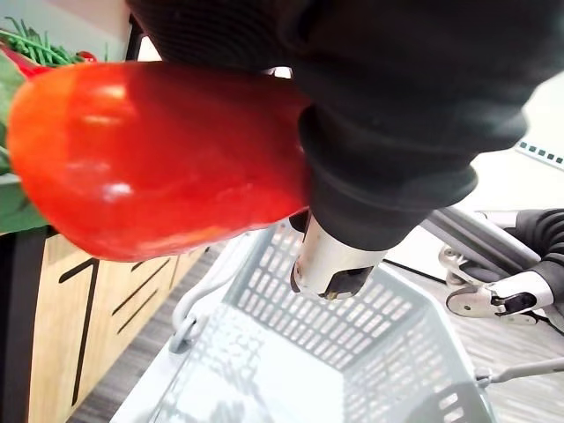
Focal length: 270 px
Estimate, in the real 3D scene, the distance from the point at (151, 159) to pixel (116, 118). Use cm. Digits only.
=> 1.2
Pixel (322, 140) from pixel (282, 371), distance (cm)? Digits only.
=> 40.1
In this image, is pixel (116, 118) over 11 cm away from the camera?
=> no
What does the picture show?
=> A black robotic gripper holds a shiny red vegetable-like object near a light-coloured plastic basket, with wooden cabinets to the side.
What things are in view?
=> Red vegetable, black gripper, basket, cabinets, greenery
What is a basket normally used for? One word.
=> Storage
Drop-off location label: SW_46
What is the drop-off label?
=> The drop-off label is SW_46.
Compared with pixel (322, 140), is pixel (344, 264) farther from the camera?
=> yes
